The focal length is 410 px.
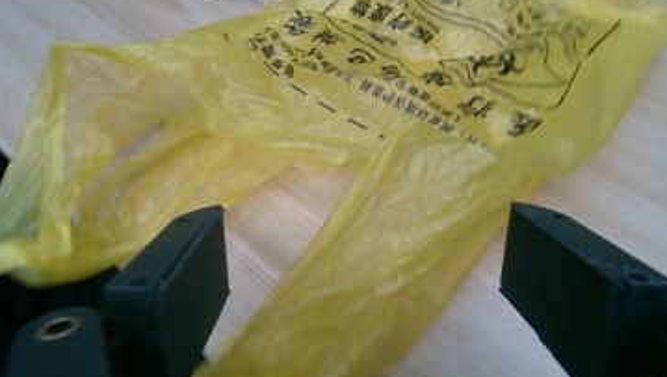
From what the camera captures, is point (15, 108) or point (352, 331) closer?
point (352, 331)

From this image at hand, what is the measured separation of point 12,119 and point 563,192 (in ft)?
0.828

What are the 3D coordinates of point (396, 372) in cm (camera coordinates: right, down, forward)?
(2.1, 6.1, 13.3)

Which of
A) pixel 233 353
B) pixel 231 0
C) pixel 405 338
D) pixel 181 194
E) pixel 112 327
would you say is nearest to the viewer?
pixel 112 327

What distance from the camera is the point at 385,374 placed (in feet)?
0.434

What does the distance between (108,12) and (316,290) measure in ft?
0.695

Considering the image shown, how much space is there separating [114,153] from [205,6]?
122mm

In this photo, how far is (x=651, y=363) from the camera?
0.218 feet

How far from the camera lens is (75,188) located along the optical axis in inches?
6.06

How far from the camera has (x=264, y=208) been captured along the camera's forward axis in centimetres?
16.5

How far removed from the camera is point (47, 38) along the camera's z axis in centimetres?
21.6

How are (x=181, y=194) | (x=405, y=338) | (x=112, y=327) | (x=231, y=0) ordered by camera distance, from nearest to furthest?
1. (x=112, y=327)
2. (x=405, y=338)
3. (x=181, y=194)
4. (x=231, y=0)

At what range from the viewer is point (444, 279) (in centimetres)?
15.1

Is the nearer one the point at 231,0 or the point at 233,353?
the point at 233,353

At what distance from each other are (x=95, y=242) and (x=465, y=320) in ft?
0.449

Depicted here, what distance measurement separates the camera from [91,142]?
16.6 cm

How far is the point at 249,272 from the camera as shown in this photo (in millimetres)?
149

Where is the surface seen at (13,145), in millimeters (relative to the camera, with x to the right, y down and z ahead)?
(-139, -19, 173)

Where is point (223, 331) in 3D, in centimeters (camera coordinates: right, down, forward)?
(-3.7, 4.9, 13.6)

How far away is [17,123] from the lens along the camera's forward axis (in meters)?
0.181

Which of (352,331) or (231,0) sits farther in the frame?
(231,0)

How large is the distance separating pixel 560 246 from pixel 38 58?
0.247 metres

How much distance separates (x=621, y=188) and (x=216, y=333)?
186mm
